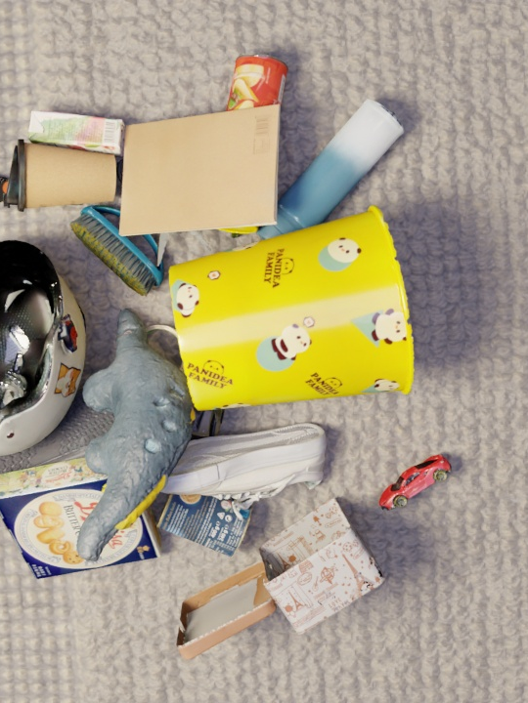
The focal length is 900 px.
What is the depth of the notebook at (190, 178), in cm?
111.8
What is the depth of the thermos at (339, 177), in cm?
115.0
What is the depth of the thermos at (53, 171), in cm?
116.5
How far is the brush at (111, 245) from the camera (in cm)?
118.8
